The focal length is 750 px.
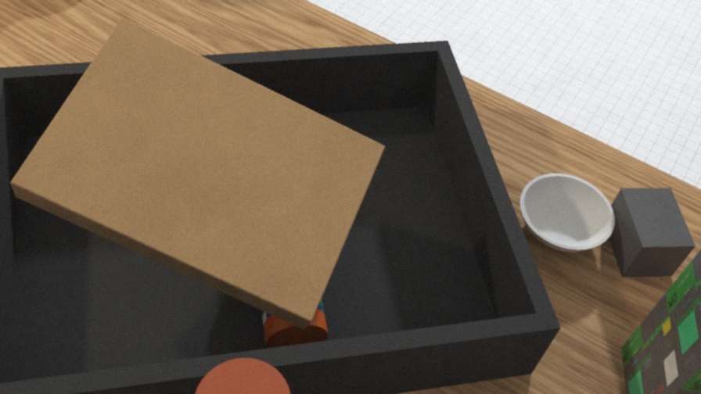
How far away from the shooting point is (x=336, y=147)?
1.831 ft

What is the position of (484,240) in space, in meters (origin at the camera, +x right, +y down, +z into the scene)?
(0.109, 0.035, 0.610)

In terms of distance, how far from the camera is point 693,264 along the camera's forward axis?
19.35 inches

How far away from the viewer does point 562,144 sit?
728 mm

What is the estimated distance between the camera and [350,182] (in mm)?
551

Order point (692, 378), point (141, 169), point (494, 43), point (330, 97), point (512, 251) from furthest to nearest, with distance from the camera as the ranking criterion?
point (494, 43) > point (330, 97) > point (512, 251) > point (141, 169) > point (692, 378)

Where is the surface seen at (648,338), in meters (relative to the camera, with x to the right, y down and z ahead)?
(0.217, 0.103, 0.546)

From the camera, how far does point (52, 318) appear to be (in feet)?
1.86

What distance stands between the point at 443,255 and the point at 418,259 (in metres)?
0.02

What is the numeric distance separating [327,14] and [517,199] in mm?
303

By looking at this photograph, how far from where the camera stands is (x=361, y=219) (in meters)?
0.65

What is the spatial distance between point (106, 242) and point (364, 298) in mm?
216

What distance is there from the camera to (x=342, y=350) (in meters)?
0.49

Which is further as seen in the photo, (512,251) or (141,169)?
(512,251)

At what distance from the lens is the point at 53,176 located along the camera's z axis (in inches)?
19.49

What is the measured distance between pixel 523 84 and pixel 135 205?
4.658 feet

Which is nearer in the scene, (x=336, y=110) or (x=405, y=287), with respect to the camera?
(x=405, y=287)
